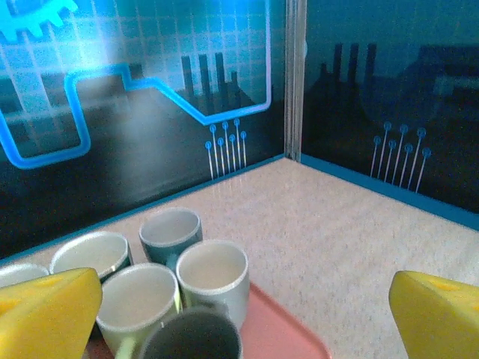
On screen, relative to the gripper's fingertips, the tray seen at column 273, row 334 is lower.
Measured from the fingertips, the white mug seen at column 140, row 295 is 260 mm away.
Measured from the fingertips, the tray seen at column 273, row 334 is 304 mm away.
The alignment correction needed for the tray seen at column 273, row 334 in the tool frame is 37 mm to the right and 255 mm down.
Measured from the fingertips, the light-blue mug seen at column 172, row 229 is 341 mm away.
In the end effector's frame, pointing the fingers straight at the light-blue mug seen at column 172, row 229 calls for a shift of 102 mm to the left and 182 mm down.
